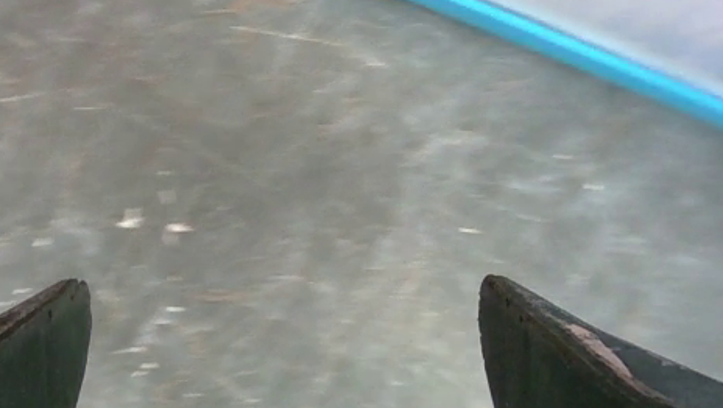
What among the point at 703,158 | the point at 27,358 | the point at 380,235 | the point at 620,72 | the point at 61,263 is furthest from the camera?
the point at 703,158

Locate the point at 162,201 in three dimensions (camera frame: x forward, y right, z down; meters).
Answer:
(0.346, -0.105, -0.001)

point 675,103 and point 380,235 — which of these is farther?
point 675,103

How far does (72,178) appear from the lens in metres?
0.338

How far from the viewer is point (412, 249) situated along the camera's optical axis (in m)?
0.371

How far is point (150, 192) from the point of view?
0.346m

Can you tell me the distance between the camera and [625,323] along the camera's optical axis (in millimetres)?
385

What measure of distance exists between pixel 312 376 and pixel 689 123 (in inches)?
10.52

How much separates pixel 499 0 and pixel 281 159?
0.477ft

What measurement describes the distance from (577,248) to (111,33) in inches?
11.04

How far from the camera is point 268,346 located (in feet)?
1.141

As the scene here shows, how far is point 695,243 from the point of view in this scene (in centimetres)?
40.8

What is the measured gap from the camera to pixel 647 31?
364 millimetres

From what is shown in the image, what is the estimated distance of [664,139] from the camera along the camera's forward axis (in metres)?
0.413

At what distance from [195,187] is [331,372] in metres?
0.121

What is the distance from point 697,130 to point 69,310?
0.393 metres

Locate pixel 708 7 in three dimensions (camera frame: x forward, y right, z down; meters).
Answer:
(0.334, 0.161, -0.092)

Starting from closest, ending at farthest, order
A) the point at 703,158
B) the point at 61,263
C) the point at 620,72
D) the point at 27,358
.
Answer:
the point at 27,358, the point at 61,263, the point at 620,72, the point at 703,158

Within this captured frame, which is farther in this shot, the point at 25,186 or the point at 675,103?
the point at 675,103

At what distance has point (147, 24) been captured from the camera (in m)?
0.356

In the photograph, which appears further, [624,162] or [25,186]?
[624,162]

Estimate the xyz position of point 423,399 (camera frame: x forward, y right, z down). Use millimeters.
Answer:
(361, 31, 104)
